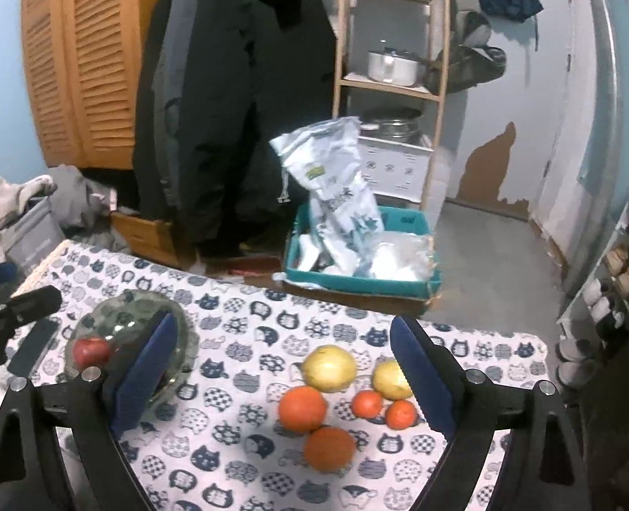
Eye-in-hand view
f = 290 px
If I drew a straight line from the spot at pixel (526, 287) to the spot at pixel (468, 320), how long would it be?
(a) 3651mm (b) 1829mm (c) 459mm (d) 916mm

c

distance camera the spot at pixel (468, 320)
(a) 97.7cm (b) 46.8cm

a

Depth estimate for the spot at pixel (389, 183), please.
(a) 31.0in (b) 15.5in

a

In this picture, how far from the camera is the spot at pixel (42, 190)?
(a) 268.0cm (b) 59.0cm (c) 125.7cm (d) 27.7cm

b

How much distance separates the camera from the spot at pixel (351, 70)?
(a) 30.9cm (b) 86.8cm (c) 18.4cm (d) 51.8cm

b

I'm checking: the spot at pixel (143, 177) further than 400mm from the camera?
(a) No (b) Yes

b

